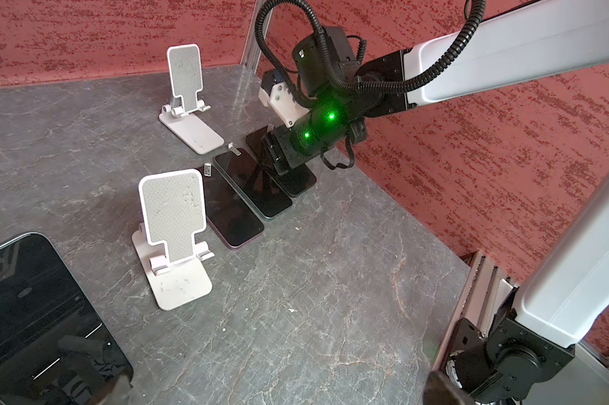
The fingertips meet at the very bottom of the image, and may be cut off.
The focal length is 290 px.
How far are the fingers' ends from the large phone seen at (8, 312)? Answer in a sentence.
The gap is 7.7 inches.

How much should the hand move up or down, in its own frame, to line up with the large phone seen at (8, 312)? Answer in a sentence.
It's 1.8 inches down.

